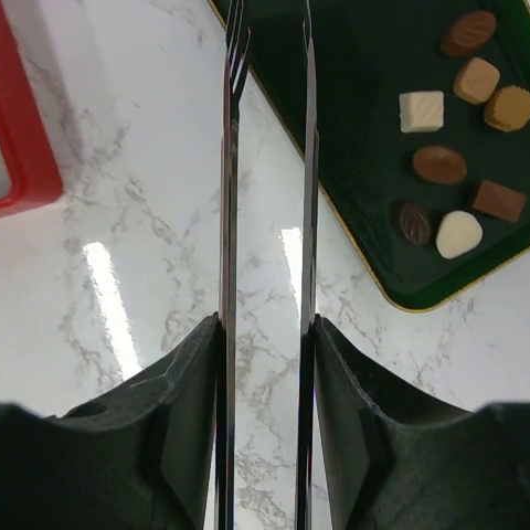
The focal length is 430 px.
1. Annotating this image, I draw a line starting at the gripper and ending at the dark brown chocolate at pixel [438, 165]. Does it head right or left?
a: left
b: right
b
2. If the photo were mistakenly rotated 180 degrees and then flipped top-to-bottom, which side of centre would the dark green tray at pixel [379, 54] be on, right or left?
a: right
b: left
b
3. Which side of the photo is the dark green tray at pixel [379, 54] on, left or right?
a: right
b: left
a
